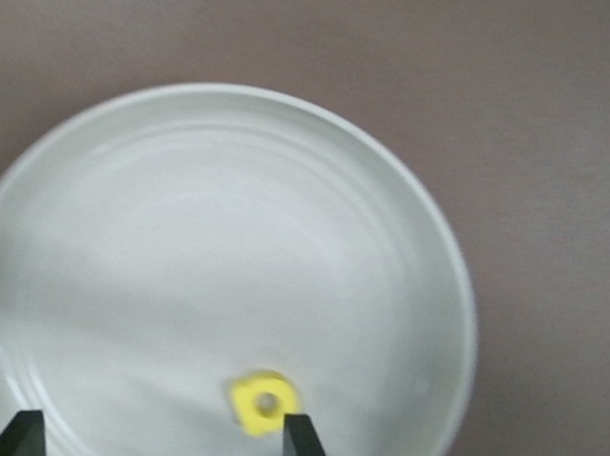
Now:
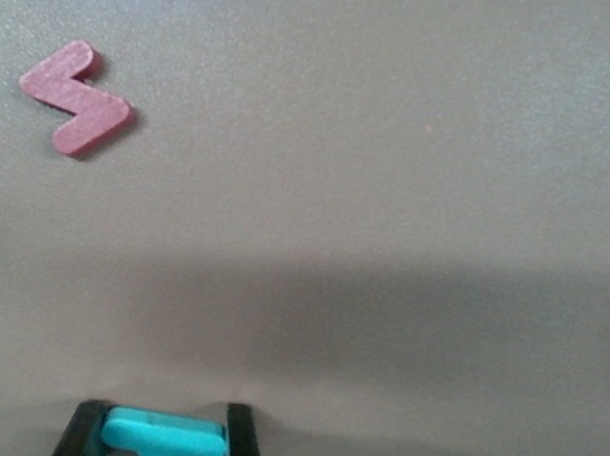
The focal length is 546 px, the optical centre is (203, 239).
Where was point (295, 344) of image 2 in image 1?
out of view
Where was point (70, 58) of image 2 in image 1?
out of view
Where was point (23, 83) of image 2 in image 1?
out of view
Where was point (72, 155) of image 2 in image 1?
out of view
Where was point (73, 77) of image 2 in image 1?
out of view
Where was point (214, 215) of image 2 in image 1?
out of view
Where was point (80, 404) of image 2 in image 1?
on the gripper
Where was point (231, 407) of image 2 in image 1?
on the gripper
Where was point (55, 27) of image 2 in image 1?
out of view
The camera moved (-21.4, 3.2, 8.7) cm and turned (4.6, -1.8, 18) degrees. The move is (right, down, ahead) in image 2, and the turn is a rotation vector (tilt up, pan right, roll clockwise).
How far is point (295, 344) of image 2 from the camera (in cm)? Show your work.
Same point in image 1: out of view, so can't triangulate
Estimated depth ~ 15.3 cm
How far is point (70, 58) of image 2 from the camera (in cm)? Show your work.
Same point in image 1: out of view, so can't triangulate
Estimated depth ~ 14.0 cm
